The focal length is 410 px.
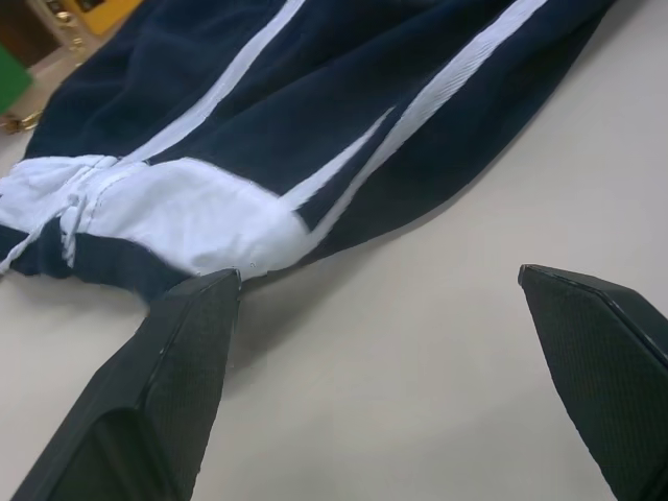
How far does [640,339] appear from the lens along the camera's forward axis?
6.3cm

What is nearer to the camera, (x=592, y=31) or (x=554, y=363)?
(x=554, y=363)

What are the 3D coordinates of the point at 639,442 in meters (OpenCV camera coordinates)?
(0.048, 0.030, 0.064)

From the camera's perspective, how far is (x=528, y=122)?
0.186 meters

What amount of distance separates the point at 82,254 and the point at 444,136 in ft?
0.579

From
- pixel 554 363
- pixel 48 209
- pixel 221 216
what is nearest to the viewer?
pixel 554 363

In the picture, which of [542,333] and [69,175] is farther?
[69,175]

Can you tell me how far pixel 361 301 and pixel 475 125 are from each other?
86mm

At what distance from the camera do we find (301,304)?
171 mm

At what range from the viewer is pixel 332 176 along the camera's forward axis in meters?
0.151

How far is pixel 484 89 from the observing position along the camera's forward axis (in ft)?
0.539

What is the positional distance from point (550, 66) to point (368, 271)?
122 mm

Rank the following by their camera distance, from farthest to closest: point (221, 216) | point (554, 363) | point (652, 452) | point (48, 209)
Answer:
1. point (48, 209)
2. point (221, 216)
3. point (554, 363)
4. point (652, 452)

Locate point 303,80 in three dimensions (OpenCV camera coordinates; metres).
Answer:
(-0.015, -0.085, 0.202)

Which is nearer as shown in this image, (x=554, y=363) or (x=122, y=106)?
(x=554, y=363)

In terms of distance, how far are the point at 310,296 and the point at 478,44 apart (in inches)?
4.86

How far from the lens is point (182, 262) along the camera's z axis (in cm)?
15.1

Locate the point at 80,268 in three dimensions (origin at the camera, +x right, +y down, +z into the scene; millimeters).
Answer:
(-125, 8, 202)

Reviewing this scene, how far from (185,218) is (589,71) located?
0.196m

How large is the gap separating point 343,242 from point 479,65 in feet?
0.292

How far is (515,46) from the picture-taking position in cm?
16.5

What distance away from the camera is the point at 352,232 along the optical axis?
0.574ft

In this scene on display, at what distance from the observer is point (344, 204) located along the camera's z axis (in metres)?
0.163
